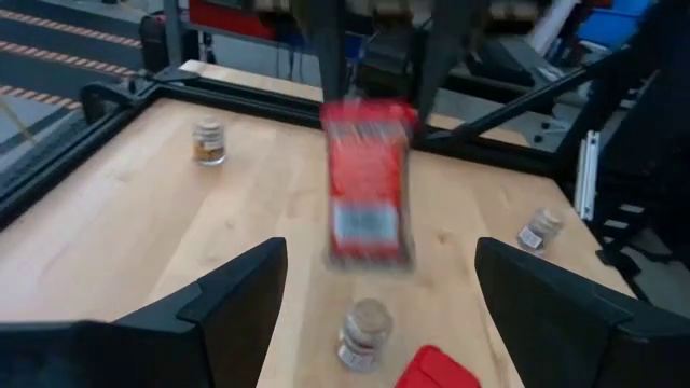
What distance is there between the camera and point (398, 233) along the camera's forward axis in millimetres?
164

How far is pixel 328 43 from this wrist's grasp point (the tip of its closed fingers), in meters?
0.137

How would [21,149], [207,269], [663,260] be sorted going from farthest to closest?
[663,260] > [21,149] > [207,269]

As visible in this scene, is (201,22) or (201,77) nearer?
(201,77)

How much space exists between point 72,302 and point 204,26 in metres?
2.235

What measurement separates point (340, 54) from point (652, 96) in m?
0.739

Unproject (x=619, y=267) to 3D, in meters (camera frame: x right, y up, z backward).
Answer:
(0.382, -0.099, -0.486)

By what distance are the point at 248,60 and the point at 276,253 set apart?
2562 millimetres

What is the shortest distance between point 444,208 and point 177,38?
221.7 centimetres

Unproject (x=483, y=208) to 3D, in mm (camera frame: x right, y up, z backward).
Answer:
(207, -17, -532)

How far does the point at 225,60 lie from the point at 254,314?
9.046 feet

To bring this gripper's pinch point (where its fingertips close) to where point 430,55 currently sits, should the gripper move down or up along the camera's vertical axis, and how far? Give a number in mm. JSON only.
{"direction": "up", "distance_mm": 96}

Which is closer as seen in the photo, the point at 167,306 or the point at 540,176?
the point at 167,306

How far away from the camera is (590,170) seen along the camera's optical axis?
1.912 ft

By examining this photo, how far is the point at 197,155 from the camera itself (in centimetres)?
46.9

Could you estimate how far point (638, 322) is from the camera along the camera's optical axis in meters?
0.058

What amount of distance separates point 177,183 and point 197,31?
2323 mm

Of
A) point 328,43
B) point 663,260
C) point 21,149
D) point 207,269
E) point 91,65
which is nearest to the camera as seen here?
point 328,43

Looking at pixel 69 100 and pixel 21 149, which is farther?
pixel 69 100

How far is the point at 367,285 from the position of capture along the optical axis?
37.5cm

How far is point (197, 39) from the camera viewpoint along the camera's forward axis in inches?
92.93

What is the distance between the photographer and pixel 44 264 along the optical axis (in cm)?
31.5

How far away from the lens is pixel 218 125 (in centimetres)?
45.6

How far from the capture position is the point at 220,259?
1.184 ft

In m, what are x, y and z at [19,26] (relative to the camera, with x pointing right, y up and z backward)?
(-2.410, 1.257, -2.551)

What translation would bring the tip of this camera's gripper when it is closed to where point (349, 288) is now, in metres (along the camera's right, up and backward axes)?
(-0.008, -0.076, -0.257)

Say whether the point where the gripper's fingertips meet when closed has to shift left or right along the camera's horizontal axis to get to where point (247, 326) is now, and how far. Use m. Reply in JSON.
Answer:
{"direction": "left", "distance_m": 0.032}
